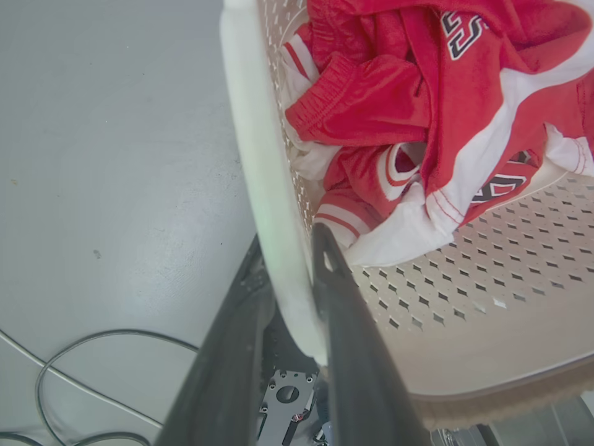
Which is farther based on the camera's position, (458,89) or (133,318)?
(133,318)

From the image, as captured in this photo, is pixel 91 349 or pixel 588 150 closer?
pixel 588 150

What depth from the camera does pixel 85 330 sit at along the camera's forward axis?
0.31m

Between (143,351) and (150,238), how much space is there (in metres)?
0.13

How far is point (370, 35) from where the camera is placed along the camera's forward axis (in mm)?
172

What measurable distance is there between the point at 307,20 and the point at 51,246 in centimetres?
30.1

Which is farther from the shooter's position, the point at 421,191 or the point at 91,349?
the point at 91,349

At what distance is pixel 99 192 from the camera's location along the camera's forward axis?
0.27 m

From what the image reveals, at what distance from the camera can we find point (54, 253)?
0.29 m

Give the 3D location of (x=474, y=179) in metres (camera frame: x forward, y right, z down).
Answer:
(0.193, 0.114, -0.028)

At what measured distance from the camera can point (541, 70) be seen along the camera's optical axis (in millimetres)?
156

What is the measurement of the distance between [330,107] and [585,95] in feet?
0.67

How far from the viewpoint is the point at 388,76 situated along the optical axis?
16.8 centimetres

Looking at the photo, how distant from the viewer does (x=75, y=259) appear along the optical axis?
0.29m

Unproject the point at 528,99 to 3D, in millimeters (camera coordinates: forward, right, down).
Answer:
(187, 149, -80)

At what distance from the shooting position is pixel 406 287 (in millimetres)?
203

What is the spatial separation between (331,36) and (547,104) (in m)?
0.15

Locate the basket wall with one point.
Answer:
(526,248)
